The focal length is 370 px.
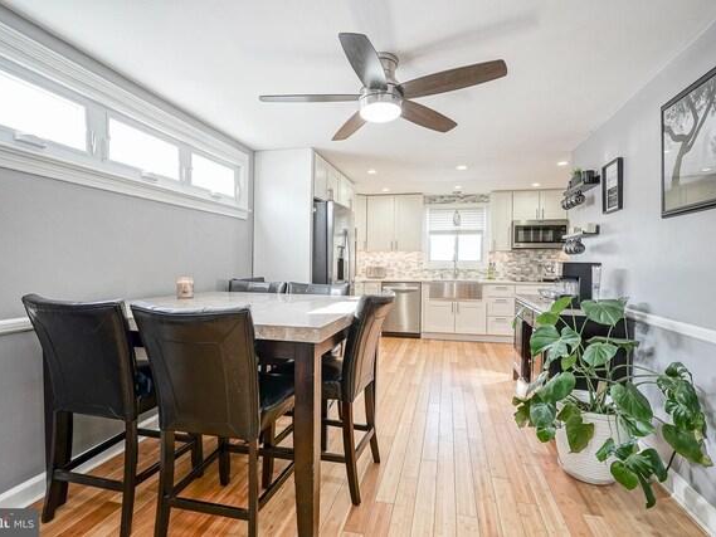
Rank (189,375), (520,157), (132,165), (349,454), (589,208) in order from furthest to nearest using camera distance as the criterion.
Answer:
(520,157) → (589,208) → (132,165) → (349,454) → (189,375)

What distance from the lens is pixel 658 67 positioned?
2.18 metres

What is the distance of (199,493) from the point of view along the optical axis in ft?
6.08

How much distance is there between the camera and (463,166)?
452 cm

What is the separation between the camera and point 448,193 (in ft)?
20.3

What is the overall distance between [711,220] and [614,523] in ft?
4.73

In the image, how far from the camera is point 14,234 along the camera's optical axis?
5.68 ft

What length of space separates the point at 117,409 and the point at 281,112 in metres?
2.29

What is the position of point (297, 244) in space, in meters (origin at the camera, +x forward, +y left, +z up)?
(3.83, 0.62, 0.25)

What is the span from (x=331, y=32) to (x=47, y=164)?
62.3 inches

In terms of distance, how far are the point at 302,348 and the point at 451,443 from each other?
154 cm

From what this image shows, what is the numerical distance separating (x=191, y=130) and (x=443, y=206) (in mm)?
4304

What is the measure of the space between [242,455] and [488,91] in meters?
2.82

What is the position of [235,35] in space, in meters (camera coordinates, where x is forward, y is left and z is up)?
(1.92, 0.63, 1.21)

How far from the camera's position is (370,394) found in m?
2.09

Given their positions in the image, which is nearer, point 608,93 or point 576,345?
point 576,345

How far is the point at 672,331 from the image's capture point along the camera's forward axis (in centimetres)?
196

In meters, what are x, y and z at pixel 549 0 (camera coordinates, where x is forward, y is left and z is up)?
(1.64, -0.84, 1.18)

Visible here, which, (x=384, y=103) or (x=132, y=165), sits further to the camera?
(x=132, y=165)

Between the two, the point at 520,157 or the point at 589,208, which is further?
the point at 520,157

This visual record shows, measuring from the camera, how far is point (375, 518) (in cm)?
169

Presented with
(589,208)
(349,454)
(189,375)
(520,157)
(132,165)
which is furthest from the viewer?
(520,157)

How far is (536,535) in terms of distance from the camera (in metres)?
1.60
